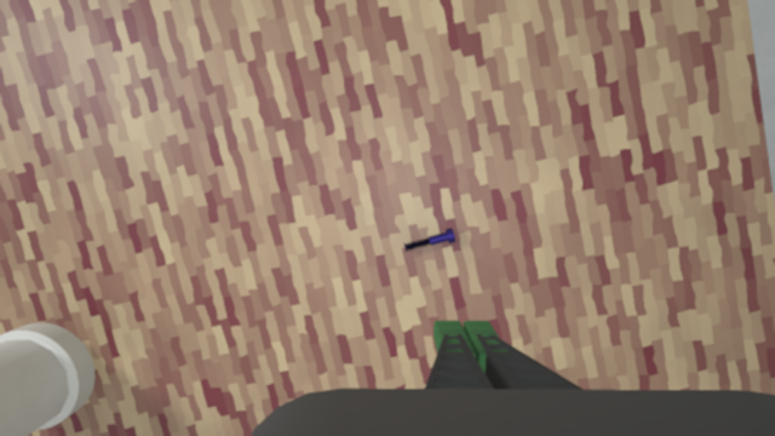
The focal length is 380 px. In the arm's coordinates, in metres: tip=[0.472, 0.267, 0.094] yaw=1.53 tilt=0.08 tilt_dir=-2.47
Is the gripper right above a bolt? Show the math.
Bolt: at (432, 240)
Going straight down, the gripper lands at: (430, 251)
Error right in the picture: about 0.001 m
Error up in the picture: about 0.010 m
Picture right, in the arm's axes = (cos(yaw), sin(yaw)) = (cos(1.53), sin(1.53)) = (0.041, 0.999)
Picture up, in the arm's axes = (-sin(yaw), cos(yaw)) = (-0.999, 0.041)
Move = error right * picture right + error up * picture up = 0.001 * (0.041, 0.999) + 0.010 * (-0.999, 0.041) = (-0.010, 0.001) m
New position = tip + move = (0.472, 0.267) + (-0.010, 0.001) = (0.462, 0.268) m
Length of the move = sqrt((-0.010)^2 + 0.001^2) = 0.010 m
Lined up (within 0.02 m)? 0.010 < 0.02, so yes
